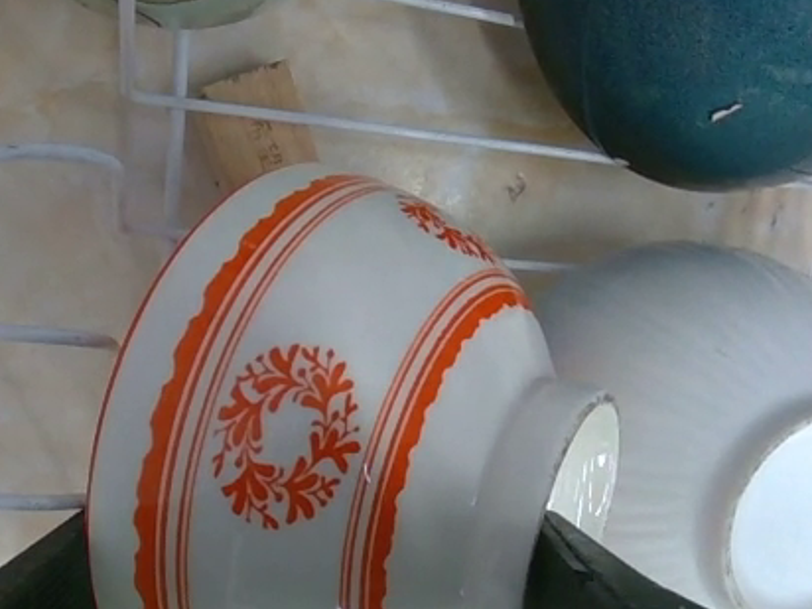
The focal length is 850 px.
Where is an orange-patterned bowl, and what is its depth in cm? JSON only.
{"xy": [347, 438], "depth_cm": 11.8}
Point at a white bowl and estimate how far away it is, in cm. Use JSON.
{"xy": [765, 503], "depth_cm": 17.8}
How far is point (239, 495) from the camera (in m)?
0.119
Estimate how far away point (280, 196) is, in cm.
13.4
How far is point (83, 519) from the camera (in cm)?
13.6
